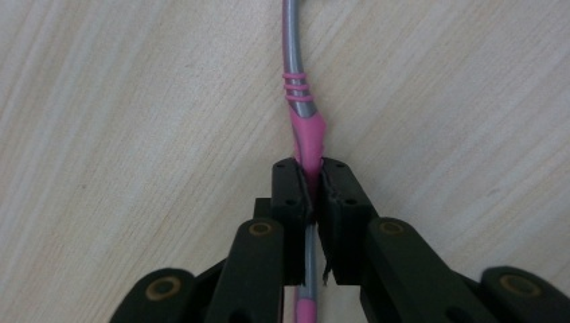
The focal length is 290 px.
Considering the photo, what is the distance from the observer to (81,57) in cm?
10.5

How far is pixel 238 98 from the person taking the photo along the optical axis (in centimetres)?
10.5

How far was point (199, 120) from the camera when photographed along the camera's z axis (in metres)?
0.108

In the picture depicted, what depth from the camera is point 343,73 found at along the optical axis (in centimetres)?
10.0

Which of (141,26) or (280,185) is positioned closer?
(280,185)

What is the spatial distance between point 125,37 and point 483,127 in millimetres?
130

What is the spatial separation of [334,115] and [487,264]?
85 millimetres

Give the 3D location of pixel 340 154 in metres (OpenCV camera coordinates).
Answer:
(0.020, -0.003, 0.106)

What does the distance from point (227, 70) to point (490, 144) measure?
0.097 metres

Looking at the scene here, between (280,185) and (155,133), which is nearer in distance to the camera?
(280,185)

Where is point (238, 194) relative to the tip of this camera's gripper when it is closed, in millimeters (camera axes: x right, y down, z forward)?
(-28, 5, 1)

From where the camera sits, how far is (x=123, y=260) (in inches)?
4.94

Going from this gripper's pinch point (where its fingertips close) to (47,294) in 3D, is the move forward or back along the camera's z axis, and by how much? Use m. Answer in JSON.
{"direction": "forward", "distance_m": 0.019}

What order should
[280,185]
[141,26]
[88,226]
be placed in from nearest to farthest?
1. [280,185]
2. [141,26]
3. [88,226]

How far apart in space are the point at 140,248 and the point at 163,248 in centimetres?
1.0

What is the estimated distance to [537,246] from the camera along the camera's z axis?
11.1 cm

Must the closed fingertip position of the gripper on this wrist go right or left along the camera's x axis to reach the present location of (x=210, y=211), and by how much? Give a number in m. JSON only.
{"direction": "left", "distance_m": 0.040}

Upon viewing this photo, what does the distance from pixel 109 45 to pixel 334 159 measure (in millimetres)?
89

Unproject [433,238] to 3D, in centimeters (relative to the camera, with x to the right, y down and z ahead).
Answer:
(5.8, 3.0, 11.3)

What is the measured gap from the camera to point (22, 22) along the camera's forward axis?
0.104m

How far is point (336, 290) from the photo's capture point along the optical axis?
0.369 feet

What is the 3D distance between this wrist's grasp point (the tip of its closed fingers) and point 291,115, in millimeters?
28

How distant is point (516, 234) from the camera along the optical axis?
110 mm

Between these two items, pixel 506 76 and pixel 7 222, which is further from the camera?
pixel 7 222

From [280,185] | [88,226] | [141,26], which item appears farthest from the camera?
[88,226]

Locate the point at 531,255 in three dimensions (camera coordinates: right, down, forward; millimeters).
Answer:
(95, 36, 112)

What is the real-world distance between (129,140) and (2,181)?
6.0 centimetres
